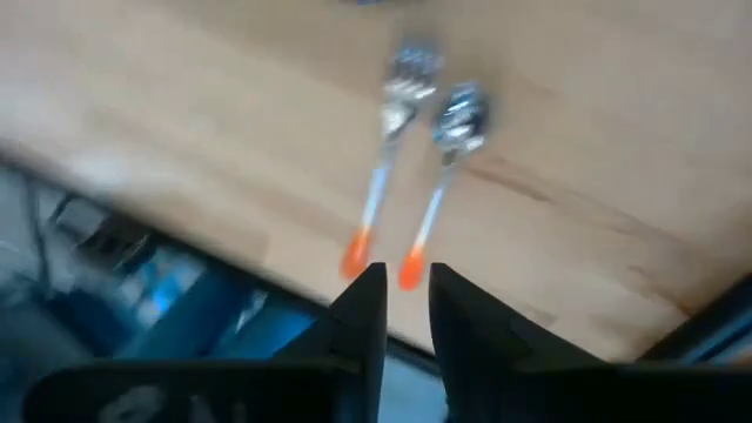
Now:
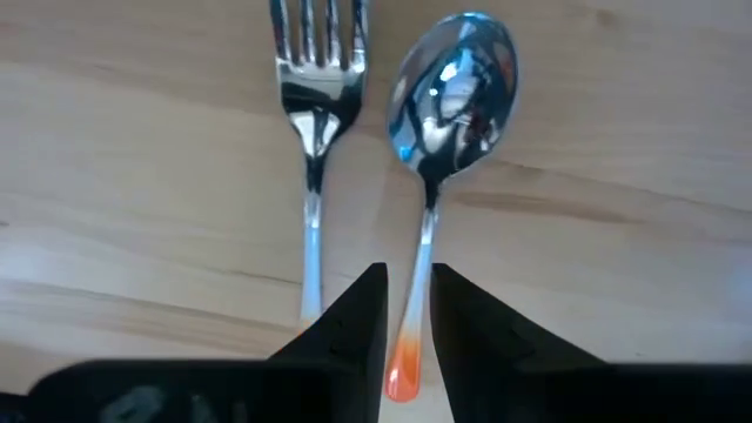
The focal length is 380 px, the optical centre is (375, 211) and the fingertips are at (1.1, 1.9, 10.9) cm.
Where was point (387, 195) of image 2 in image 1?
[425, 159]
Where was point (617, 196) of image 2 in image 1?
[545, 184]
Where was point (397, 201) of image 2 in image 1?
[429, 164]
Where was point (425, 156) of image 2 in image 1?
[446, 141]
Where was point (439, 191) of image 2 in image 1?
[451, 162]
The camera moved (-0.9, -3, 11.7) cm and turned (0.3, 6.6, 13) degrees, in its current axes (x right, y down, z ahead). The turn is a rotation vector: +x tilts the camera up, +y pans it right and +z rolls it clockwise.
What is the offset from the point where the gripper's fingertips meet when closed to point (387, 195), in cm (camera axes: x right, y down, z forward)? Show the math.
Same point in image 1: (425, 159)
Lens distortion: small
Without the rotation = (425, 159) rotated by (-0.3, -6.6, -13) degrees = (369, 156)
Shift in y = 156 − 195 = -39 px
Pixels from centre = 156 − 211 = -55 px
Depth = (focal length × move down − pixels from centre × move ahead) ÷ shift = (380 × (-3) − (-55) × 11.7) ÷ (-39) = (-1140 − (-643.5)) ÷ (-39) = -496.5 ÷ (-39) = 12.7 cm
Right of the camera = (x − centre x) × depth ÷ focal length = (387 − 375) × 12.7 ÷ 380 = 0.4 cm
Down from the camera = (y − centre y) × depth ÷ focal length = (195 − 211) × 12.7 ÷ 380 = -0.5 cm
From the fingertips = (right, down, depth) − fingertips = (0.4, -0.5, 12.7) − (1.1, 1.9, 10.9) = (-0.7, -2.4, 1.8) cm
Would the fingertips close on that exact spot? no
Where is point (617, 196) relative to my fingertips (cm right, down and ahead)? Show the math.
Same point in image 1: (545, 184)
Lens distortion: small
Without the rotation = (545, 184) rotated by (-0.3, -6.6, -13) degrees = (486, 156)
Shift in x = 486 − 617 = -131 px
Pixels from centre = 486 − 375 = 111 px
Depth = (focal length × move right − pixels from centre × move ahead) ÷ shift = (380 × (-0.9) − 111 × 11.7) ÷ (-131) = (-342 − 1298.7) ÷ (-131) = -1640.7 ÷ (-131) = 12.5 cm
Right of the camera = (x − centre x) × depth ÷ focal length = (617 − 375) × 12.5 ÷ 380 = 8.0 cm
Down from the camera = (y − centre y) × depth ÷ focal length = (196 − 211) × 12.5 ÷ 380 = -0.5 cm
From the fingertips = (right, down, depth) − fingertips = (8.0, -0.5, 12.5) − (1.1, 1.9, 10.9) = (6.9, -2.4, 1.6) cm
Would the fingertips close on that exact spot? no
